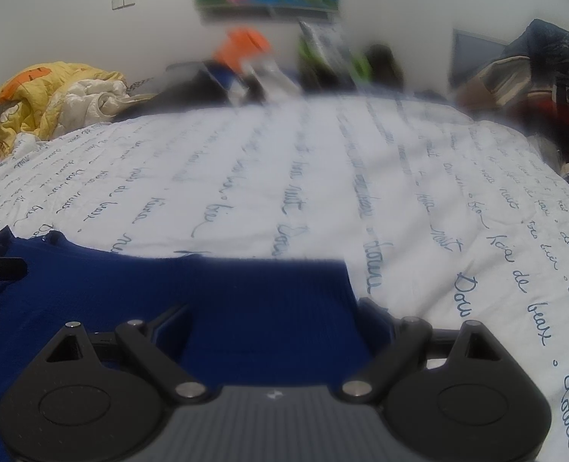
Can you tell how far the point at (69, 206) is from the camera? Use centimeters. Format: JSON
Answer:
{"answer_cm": 26.6}
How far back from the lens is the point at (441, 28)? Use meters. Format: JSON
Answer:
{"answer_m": 1.620}
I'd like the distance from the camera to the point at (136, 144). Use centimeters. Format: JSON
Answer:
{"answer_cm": 41.4}
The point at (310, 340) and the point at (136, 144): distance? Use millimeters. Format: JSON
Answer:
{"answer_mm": 435}
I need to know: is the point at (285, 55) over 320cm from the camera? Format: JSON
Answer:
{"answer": false}
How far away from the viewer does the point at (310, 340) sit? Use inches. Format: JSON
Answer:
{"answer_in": 4.8}
